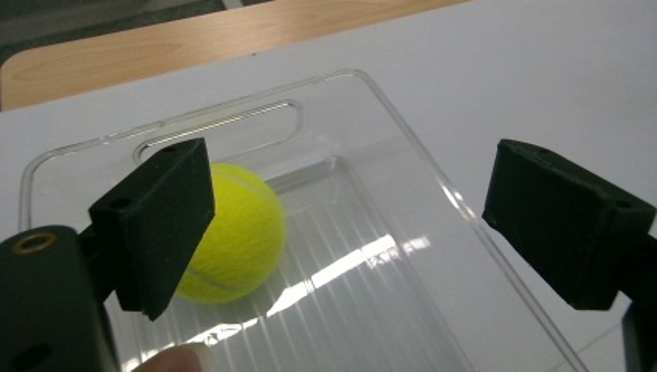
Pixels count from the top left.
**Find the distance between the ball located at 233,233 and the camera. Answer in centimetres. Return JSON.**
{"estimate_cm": 14.2}

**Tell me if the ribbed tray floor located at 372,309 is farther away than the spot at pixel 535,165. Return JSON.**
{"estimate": true}

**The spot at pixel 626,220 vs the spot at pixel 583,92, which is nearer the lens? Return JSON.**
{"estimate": "spot at pixel 626,220"}

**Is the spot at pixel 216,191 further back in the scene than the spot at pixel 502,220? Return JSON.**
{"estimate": true}

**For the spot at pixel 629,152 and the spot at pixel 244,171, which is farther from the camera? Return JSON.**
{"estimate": "spot at pixel 629,152"}

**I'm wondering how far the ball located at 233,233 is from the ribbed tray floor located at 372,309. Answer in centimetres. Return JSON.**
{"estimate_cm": 8.8}

